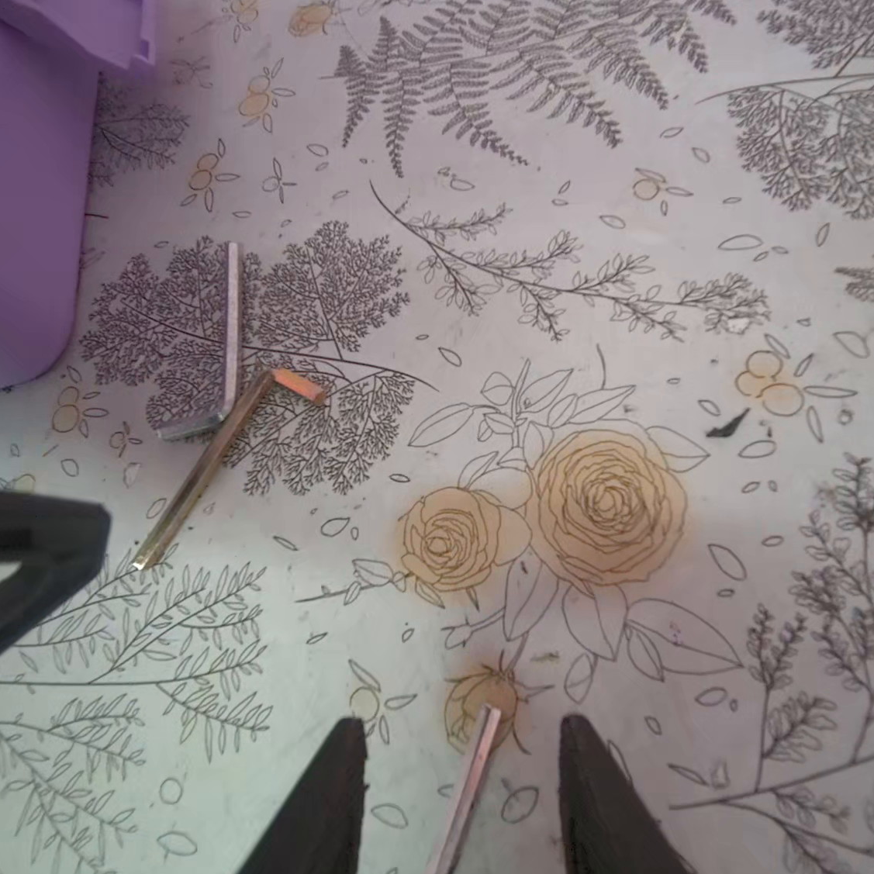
What distance is the thin silver hex key at pixel (x=463, y=803) from the robot's fingertips, in cm?
3.7 cm.

